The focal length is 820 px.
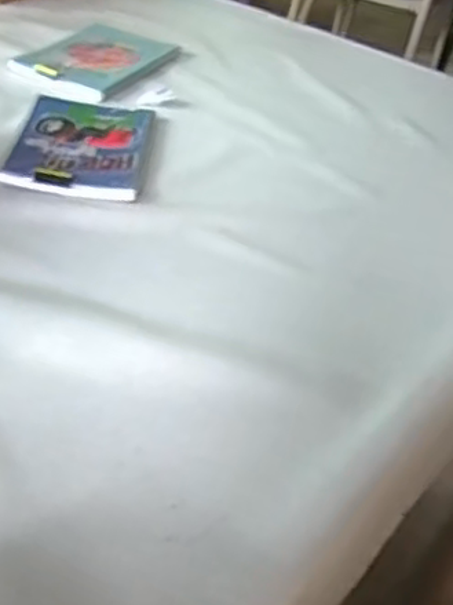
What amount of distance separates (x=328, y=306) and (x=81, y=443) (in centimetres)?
27.9

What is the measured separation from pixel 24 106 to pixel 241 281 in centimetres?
42.3

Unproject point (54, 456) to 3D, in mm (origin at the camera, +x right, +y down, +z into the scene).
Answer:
(-122, 109, 572)

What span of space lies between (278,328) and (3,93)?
1.751ft

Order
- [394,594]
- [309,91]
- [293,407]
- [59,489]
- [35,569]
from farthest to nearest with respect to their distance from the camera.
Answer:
1. [394,594]
2. [309,91]
3. [293,407]
4. [59,489]
5. [35,569]

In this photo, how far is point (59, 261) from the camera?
2.470ft

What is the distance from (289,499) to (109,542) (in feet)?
0.418

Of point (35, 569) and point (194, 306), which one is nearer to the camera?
point (35, 569)

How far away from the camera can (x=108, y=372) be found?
2.104ft

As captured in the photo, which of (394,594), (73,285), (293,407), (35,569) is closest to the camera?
(35,569)

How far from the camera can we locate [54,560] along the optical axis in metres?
0.506

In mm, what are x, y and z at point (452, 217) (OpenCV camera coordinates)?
(242, -94, 924)

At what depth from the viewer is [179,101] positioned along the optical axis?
1.071 meters

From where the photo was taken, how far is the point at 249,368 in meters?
0.675

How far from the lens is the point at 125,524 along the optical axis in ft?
1.763

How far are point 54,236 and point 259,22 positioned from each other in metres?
0.861

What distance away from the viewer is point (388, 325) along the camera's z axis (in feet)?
2.433

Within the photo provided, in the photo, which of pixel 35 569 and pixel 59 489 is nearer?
pixel 35 569

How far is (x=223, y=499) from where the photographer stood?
0.566 m

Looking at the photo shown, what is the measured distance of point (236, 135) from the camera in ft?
3.383

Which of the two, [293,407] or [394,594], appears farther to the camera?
[394,594]

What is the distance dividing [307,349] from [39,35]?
2.769ft

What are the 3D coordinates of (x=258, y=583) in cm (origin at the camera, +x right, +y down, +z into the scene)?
(1.8, 17.1, 51.5)
